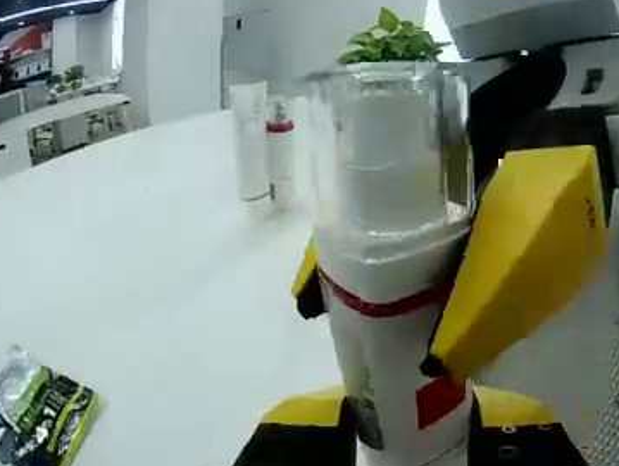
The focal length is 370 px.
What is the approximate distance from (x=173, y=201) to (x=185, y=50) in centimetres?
256.3

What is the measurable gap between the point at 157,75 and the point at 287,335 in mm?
2794

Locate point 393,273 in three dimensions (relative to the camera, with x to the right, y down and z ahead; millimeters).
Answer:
(14, 7, 60)

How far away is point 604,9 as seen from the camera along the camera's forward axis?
80 mm

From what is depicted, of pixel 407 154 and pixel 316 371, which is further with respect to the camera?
pixel 316 371

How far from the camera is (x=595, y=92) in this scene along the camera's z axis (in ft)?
0.227

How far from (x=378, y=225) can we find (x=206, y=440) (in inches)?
9.28

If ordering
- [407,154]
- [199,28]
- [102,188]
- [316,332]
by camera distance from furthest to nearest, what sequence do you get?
1. [199,28]
2. [102,188]
3. [316,332]
4. [407,154]

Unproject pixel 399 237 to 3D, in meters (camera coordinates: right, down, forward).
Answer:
(0.015, 0.001, 0.060)

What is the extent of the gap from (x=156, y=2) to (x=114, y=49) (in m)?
2.590

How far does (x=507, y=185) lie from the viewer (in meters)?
0.060

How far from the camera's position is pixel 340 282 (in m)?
0.064

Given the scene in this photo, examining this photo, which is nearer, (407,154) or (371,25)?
(407,154)

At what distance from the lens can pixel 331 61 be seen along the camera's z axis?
2840 millimetres

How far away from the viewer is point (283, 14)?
9.665 feet

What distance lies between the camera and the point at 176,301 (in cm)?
36.0

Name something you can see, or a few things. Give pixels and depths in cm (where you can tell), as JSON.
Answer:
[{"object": "green packet", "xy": [37, 403]}, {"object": "clear cap", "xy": [385, 156]}, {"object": "red-collared bottle", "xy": [281, 152], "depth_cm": 47.4}]

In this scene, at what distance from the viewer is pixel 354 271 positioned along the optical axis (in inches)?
2.42
